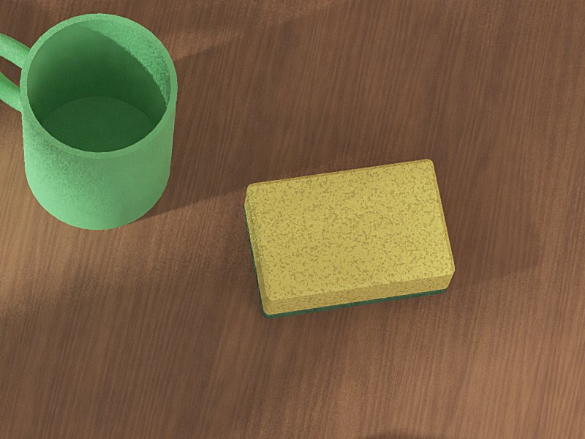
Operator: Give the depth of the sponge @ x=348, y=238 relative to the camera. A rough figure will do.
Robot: approx. 1.2 metres
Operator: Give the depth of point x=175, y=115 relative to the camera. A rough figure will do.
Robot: approx. 1.3 metres
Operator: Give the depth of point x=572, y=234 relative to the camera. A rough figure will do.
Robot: approx. 1.3 metres
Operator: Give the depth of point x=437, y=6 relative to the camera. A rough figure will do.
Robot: approx. 1.3 metres
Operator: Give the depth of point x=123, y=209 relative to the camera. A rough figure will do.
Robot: approx. 1.2 metres
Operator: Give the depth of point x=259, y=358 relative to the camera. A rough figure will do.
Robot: approx. 1.2 metres
